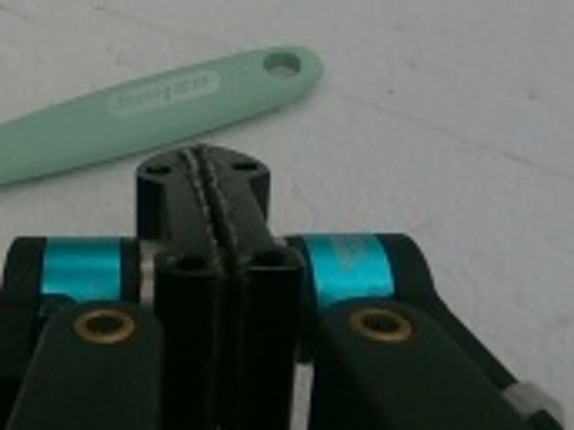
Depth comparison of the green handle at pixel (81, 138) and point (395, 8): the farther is point (395, 8).
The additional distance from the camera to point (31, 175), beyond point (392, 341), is 7.0 centimetres.
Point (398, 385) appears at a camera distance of 6.6 centimetres.
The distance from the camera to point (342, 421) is 7.0 centimetres.
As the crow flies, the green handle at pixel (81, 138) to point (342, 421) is 9.2 centimetres.
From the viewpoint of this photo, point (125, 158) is 14.9 centimetres away.
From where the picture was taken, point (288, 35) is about 17.1 centimetres away.
